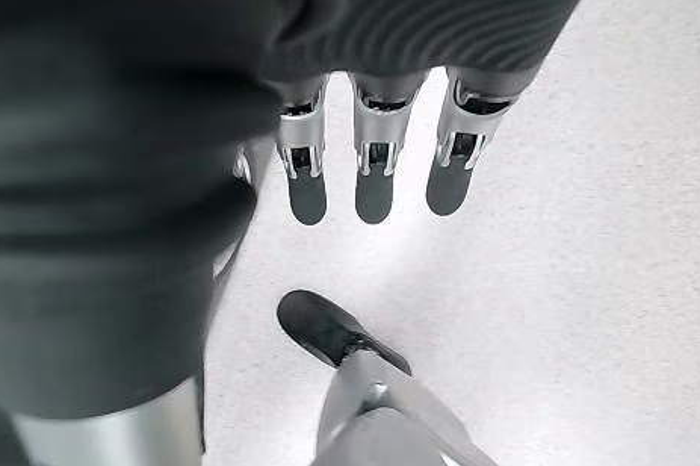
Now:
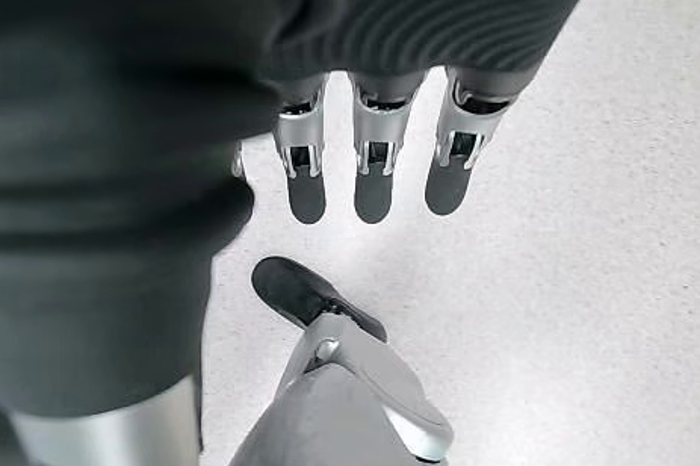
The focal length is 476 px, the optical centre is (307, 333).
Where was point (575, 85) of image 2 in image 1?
[607, 130]
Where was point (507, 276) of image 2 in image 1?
[537, 317]
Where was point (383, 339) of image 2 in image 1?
[409, 375]
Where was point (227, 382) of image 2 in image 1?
[246, 415]
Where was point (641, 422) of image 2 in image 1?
out of view
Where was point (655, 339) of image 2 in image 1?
[691, 387]
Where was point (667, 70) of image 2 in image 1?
out of view
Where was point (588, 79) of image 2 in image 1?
[621, 125]
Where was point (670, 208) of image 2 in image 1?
out of view
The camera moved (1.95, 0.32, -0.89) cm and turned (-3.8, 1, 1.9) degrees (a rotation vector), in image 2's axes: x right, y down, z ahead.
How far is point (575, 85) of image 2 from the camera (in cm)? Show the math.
In image 1: (607, 130)
Lens distortion: small
Corrected for the turn = (607, 130) rotated by (3.8, -1, -1.9) degrees = (597, 84)
Parallax in x = 597 − 575 = 22 px
Pixels from centre = 597 − 307 = 290 px
Depth = (focal length × move right − pixels from centre × move ahead) / parallax = (476 × 1.95 − 290 × (-0.89)) / 22 = (928.2 − (-258.1)) / 22 = 1186.3 / 22 = 53.9 cm
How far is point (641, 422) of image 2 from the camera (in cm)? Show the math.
In image 1: out of view, so can't triangulate
Depth ≈ 58.1 cm
